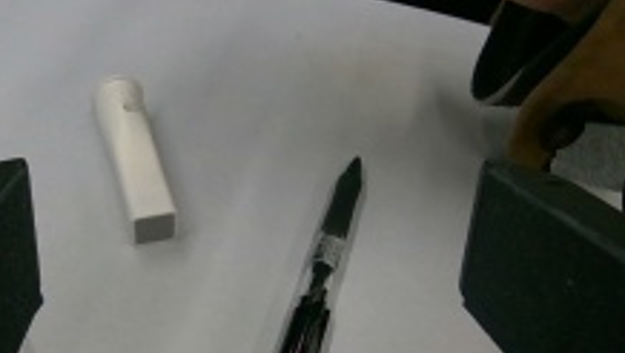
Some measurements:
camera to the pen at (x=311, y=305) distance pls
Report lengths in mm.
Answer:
244 millimeters.
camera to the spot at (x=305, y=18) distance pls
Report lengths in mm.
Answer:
394 millimeters.
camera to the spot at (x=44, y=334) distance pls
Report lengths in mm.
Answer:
222 millimeters.
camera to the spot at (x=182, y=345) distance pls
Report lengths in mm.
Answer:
228 millimeters.
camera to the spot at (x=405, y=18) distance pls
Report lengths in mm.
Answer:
407 millimeters.
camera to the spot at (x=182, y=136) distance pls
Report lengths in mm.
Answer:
308 millimeters.
